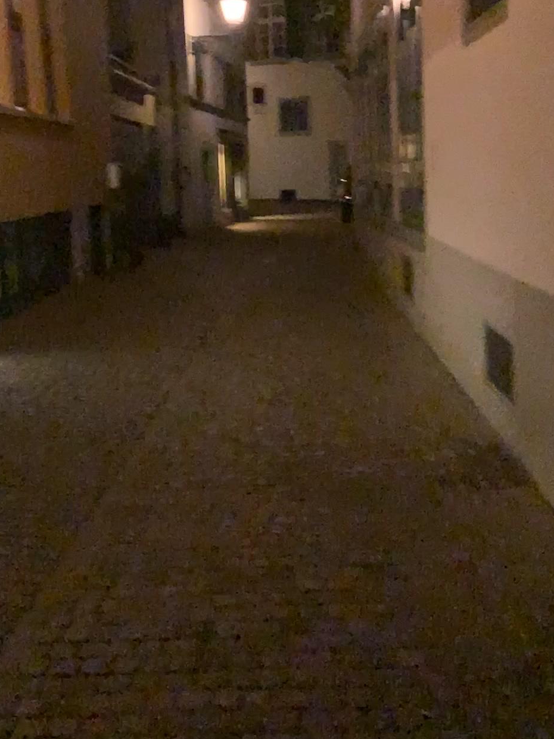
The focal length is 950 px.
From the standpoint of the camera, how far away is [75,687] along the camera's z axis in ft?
9.64

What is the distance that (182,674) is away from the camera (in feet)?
9.76

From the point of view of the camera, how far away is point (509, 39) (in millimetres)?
4378

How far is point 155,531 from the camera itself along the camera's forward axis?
412cm

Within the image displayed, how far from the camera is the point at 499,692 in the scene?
2.76 meters

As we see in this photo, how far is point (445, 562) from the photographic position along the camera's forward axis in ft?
11.9

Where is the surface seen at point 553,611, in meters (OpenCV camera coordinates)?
(0.90, 0.79, 3.21)

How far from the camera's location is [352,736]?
103 inches

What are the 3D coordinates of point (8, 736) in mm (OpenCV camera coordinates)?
(-745, 1012, 2706)

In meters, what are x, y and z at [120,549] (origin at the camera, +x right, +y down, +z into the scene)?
(-0.64, 0.73, 3.94)

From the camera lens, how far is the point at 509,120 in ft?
15.0

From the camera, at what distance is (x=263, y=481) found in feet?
15.3
